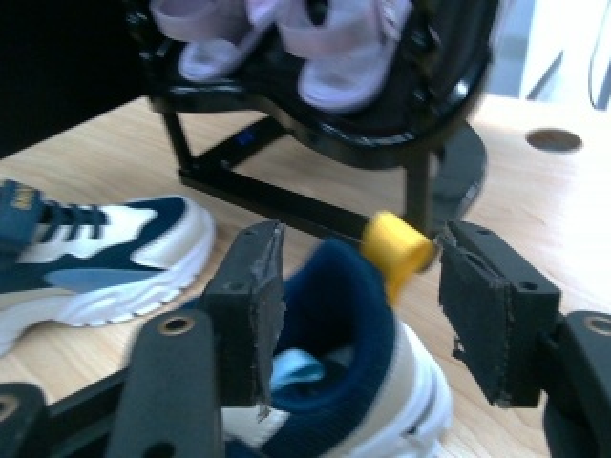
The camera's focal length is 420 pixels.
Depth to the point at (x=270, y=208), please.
About 351 mm
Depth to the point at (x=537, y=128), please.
About 409 mm
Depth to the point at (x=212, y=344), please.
About 66 mm
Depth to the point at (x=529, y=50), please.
About 1498 mm
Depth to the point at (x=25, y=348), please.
About 284 mm
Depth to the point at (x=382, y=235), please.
About 155 mm
